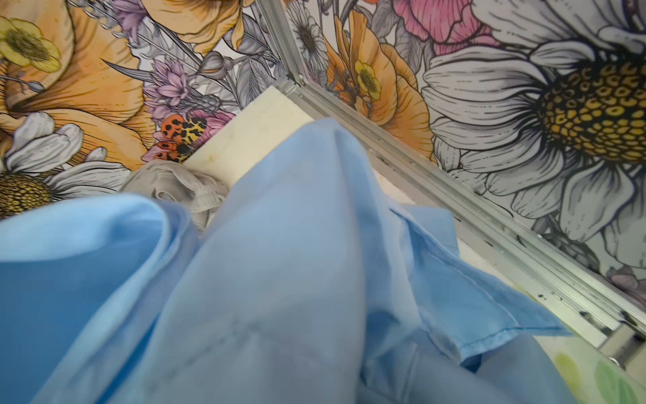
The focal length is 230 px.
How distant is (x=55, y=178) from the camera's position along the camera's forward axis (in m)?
0.418

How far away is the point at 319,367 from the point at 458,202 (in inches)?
13.28

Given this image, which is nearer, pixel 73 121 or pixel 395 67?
pixel 395 67

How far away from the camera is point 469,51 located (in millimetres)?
216

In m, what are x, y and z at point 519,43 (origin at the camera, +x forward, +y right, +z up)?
(0.180, 0.162, 0.127)

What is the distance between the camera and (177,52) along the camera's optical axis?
1.356ft

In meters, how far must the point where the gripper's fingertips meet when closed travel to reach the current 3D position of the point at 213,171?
0.446

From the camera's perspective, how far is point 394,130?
0.404 metres

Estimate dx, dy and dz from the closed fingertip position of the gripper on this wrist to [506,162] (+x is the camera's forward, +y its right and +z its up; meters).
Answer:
(0.166, 0.220, 0.106)

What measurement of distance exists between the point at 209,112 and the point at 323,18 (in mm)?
300

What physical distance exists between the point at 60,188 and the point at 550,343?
2.511 ft

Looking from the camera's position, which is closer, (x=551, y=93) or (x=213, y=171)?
(x=551, y=93)

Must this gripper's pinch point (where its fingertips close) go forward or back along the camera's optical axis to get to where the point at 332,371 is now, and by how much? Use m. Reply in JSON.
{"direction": "back", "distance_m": 0.021}

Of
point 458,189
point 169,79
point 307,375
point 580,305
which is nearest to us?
point 307,375

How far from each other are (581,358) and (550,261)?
110 mm

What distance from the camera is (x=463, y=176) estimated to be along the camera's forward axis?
33.7 centimetres

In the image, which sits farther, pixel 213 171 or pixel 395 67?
pixel 213 171

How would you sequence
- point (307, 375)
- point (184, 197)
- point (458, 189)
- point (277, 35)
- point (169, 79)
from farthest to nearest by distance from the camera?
point (277, 35) → point (169, 79) → point (184, 197) → point (458, 189) → point (307, 375)

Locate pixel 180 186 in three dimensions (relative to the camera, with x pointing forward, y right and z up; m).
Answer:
(0.368, -0.221, 0.042)

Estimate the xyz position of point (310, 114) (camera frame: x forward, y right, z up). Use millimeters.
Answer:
(443, -13, 181)

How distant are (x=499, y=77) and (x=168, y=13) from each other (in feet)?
1.603

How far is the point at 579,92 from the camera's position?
171 mm

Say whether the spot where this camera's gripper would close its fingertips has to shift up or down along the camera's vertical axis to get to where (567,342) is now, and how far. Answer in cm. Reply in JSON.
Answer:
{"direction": "down", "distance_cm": 6.3}

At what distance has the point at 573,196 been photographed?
224 millimetres

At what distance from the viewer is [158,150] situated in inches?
19.38

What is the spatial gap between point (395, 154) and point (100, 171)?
574mm

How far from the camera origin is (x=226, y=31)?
43.6 centimetres
